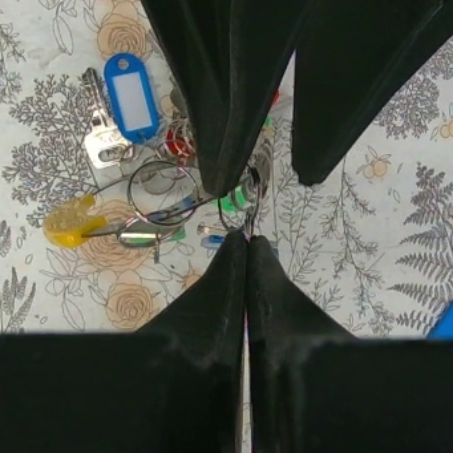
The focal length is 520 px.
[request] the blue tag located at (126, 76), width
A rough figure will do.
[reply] Approx. 2 centimeters
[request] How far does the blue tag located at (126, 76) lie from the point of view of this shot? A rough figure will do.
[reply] Approx. 28 centimeters
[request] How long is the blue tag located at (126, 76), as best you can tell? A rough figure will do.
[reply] Approx. 5 centimeters
